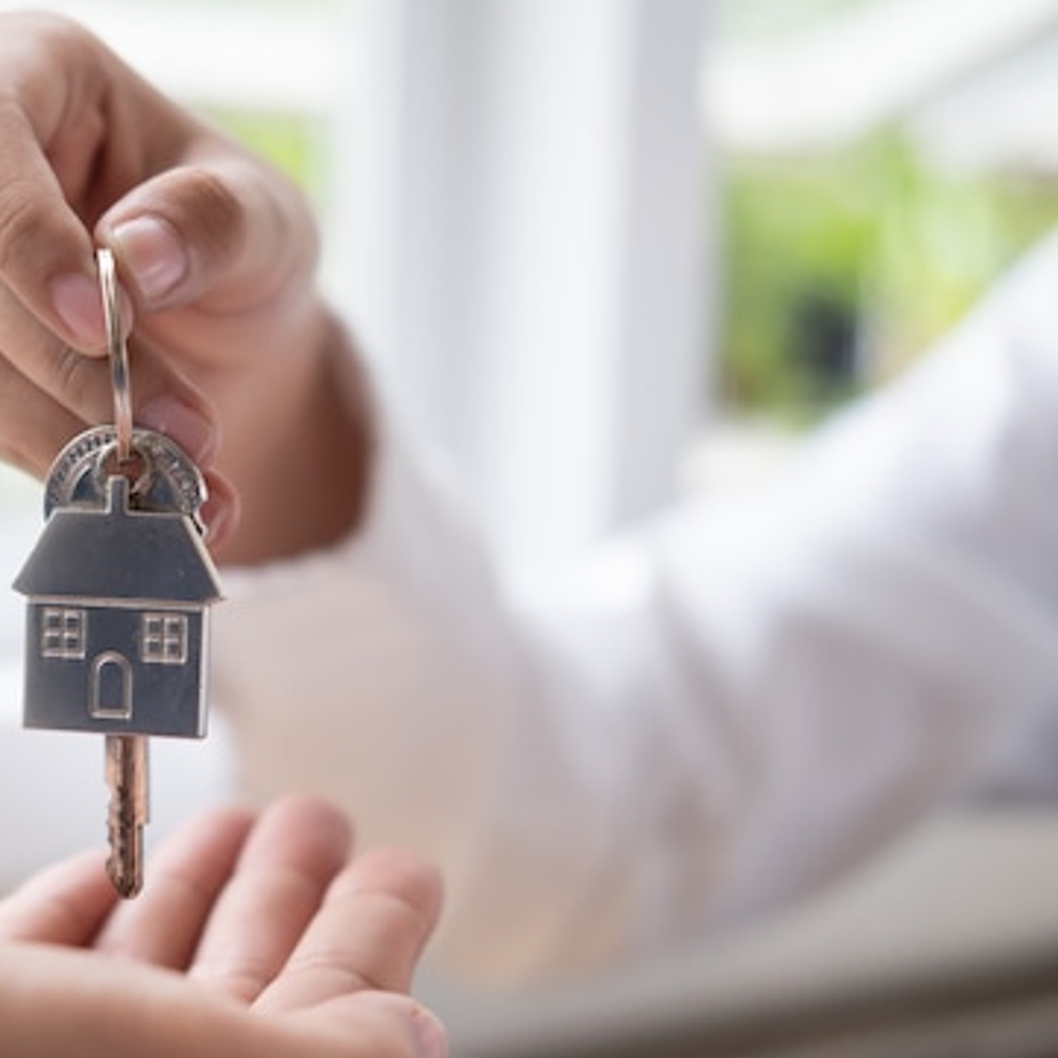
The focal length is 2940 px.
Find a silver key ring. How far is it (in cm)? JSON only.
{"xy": [118, 359], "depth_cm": 37.3}
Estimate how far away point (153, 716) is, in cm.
37.5
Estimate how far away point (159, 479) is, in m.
0.380
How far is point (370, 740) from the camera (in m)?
0.559
